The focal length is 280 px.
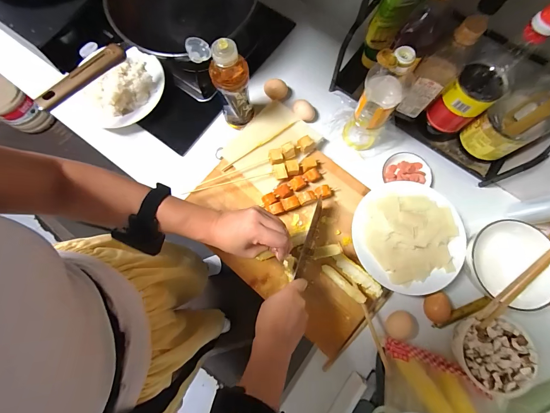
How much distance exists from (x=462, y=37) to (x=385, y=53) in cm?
12.7

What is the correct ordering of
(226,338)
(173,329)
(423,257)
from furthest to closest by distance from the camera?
(226,338), (423,257), (173,329)

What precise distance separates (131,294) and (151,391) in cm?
13.4

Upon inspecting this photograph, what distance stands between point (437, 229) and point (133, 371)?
21.17 inches

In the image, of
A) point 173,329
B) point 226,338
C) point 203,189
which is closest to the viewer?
point 173,329

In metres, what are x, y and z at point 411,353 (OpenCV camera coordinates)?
(0.239, 0.256, 0.513)

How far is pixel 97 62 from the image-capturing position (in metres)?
0.49

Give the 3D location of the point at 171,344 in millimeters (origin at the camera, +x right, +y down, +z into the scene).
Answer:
(-157, 208, 437)

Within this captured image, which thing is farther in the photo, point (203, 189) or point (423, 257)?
point (203, 189)

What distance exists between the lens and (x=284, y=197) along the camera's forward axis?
1.861ft

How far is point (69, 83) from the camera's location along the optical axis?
1.551ft

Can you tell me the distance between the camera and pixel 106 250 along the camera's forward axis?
17.44 inches

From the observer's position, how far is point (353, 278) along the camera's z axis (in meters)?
0.54

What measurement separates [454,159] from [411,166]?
9.5cm

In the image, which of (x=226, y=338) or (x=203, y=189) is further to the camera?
(x=226, y=338)

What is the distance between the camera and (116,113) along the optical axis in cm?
60.2

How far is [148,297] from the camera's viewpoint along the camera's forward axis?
0.42 m

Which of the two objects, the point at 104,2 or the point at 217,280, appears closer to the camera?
the point at 104,2

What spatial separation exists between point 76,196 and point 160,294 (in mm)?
198

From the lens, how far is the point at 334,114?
637 millimetres

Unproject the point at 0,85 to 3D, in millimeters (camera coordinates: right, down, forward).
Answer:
(-1175, -521, 1165)

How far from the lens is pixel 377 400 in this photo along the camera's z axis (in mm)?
525

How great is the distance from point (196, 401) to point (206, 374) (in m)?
0.10
